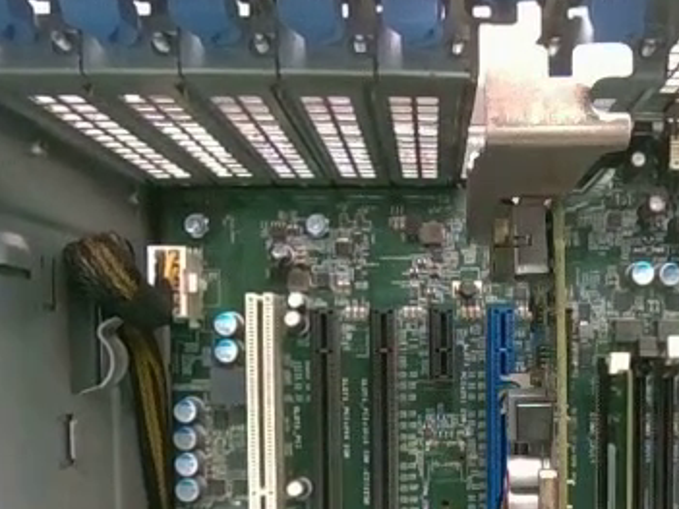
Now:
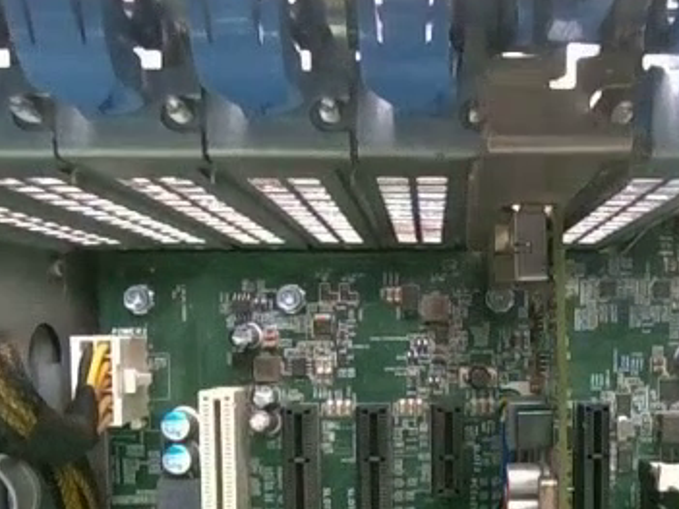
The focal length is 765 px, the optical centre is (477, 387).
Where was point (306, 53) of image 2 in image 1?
[345, 5]
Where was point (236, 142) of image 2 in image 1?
[298, 64]
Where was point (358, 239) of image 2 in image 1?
[372, 172]
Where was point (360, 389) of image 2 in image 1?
[373, 298]
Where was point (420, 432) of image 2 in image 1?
[420, 333]
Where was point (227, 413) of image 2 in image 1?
[267, 311]
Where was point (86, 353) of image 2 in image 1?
[159, 259]
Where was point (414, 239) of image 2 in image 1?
[416, 172]
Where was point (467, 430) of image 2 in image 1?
[458, 331]
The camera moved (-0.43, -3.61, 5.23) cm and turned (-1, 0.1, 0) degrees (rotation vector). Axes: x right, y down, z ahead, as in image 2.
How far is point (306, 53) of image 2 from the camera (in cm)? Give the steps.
In image 1: (345, 5)
Lens distortion: small
Corrected for the turn = (345, 5) rotated by (1, -0.1, 0) degrees = (342, -12)
Parallax in y = -12 − 53 = -65 px
Pixels from centre = -12 − 387 = -399 px
Depth = (focal length × move down − pixels from centre × move ahead) / parallax = (765 × (-3.61) − (-399) × 5.23) / (-65) = (-2761.65 − (-2086.77)) / (-65) = -674.88 / (-65) = 10.4 cm
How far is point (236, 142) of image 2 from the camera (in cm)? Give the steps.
In image 1: (298, 64)
Lens distortion: small
Corrected for the turn = (298, 64) rotated by (1, -0.1, 0) degrees = (295, 48)
Parallax in y = 48 − 142 = -94 px
Pixels from centre = 48 − 387 = -339 px
Depth = (focal length × move down − pixels from centre × move ahead) / parallax = (765 × (-3.61) − (-339) × 5.23) / (-94) = (-2761.65 − (-1772.97)) / (-94) = -988.68 / (-94) = 10.5 cm
